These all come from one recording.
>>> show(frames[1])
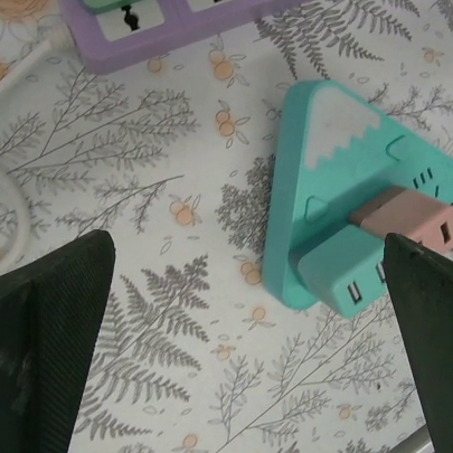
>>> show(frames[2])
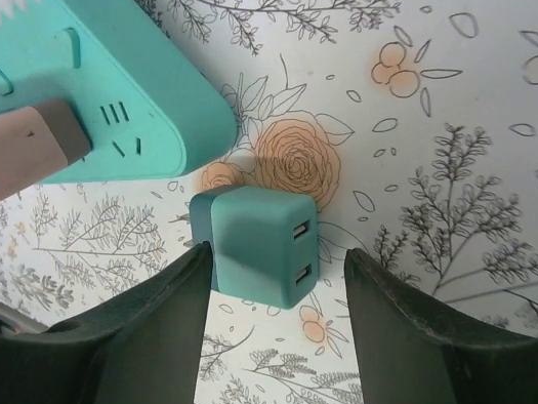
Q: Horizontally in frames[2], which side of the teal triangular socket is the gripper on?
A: right
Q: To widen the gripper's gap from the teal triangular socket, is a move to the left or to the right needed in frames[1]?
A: left
